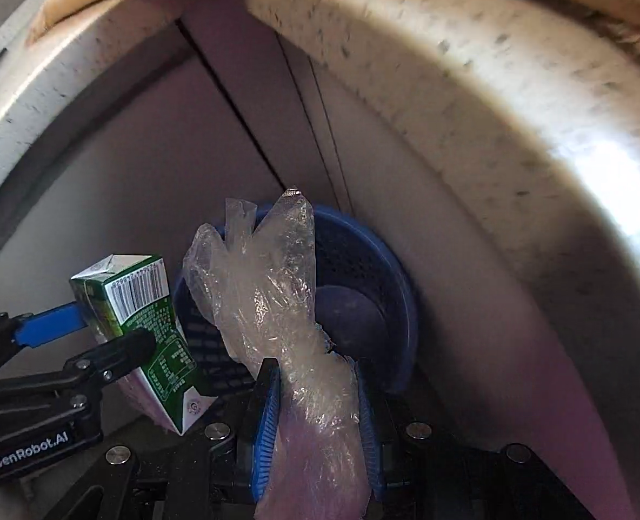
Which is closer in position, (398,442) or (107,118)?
(398,442)

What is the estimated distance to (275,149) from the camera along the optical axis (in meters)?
0.27

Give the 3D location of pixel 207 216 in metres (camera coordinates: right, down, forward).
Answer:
(-0.101, -0.040, 0.284)

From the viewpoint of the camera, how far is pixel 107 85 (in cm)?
13.7

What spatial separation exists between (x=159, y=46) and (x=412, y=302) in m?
0.25

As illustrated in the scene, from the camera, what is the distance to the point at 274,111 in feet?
0.76

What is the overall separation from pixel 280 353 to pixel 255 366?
0.01m

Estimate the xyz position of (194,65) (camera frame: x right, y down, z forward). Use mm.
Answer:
(-74, -118, 164)

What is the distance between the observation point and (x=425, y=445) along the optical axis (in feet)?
0.22

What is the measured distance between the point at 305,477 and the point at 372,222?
20.8 cm

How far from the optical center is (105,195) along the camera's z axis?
0.650 feet

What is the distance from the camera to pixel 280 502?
8.9 cm

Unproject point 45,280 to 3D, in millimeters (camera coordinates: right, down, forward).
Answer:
(-230, 12, 209)

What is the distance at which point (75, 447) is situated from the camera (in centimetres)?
7.6

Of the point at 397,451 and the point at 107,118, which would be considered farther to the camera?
the point at 107,118

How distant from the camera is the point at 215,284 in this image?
0.468 ft

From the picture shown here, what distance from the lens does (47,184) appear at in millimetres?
156

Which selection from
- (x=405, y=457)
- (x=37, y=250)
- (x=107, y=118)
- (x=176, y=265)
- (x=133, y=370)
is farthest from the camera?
(x=176, y=265)

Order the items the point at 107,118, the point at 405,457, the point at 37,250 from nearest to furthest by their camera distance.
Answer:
1. the point at 405,457
2. the point at 107,118
3. the point at 37,250

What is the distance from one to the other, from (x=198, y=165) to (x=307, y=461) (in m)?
0.21

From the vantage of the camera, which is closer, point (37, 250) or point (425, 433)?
point (425, 433)

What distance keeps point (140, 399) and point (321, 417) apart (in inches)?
4.52

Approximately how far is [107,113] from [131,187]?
6.6cm
